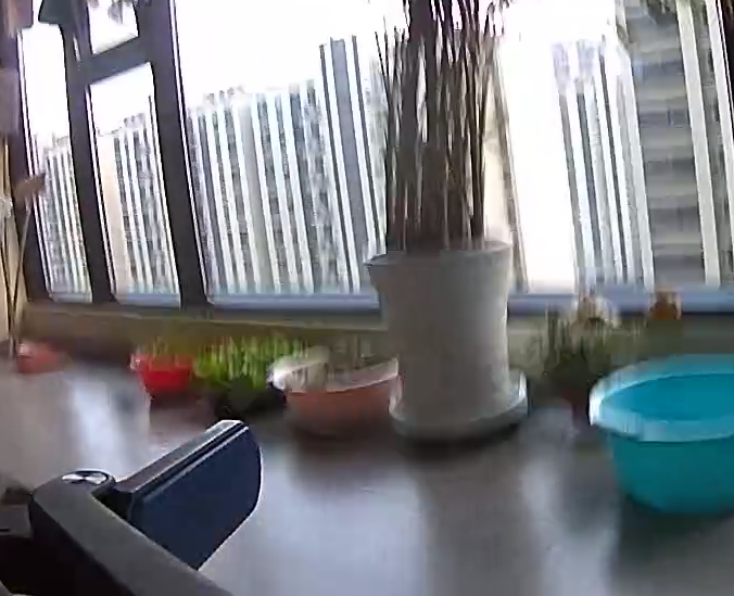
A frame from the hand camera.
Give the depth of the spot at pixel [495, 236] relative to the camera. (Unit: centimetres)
about 177.3 centimetres
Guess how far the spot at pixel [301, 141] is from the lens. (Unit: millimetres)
about 2528 millimetres
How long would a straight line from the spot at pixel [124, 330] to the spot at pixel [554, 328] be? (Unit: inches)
about 71.4 inches
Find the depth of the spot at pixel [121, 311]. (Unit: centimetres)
about 303.6 centimetres
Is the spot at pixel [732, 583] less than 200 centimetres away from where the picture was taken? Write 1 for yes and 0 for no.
1
